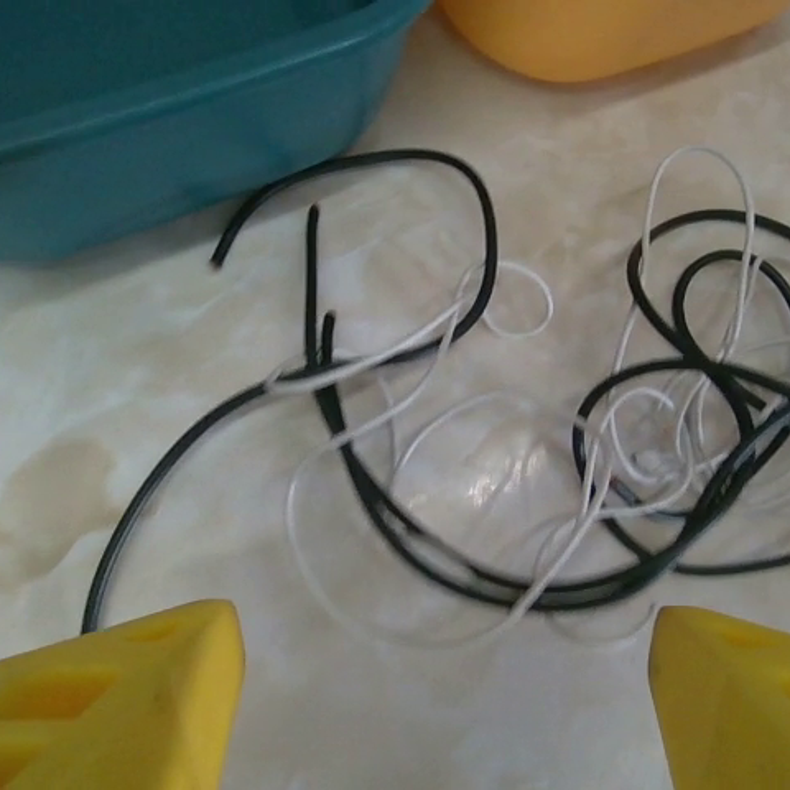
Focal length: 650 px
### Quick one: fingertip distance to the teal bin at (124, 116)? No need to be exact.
It's 10cm.

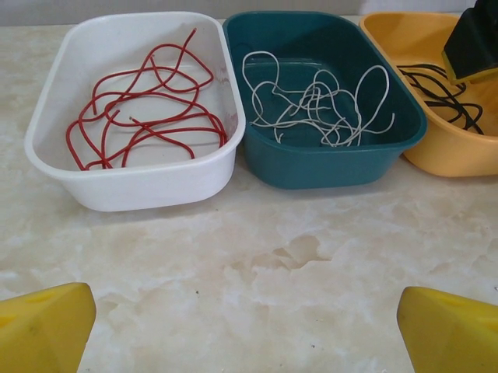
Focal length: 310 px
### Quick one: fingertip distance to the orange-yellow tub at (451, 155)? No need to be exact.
It's 26cm.

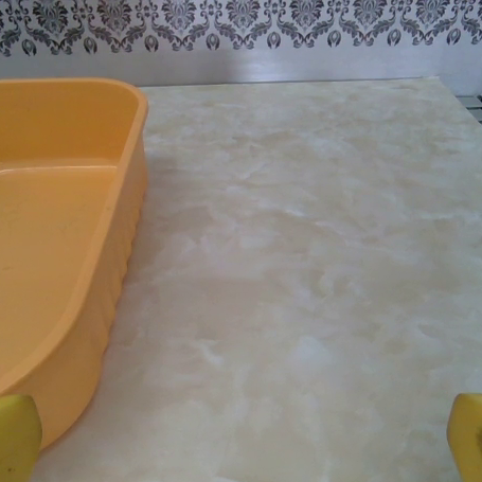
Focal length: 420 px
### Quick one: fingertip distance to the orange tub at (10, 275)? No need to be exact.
It's 20cm.

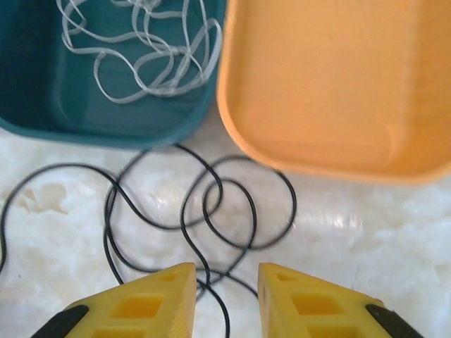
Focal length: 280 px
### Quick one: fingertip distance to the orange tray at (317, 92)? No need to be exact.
It's 19cm.

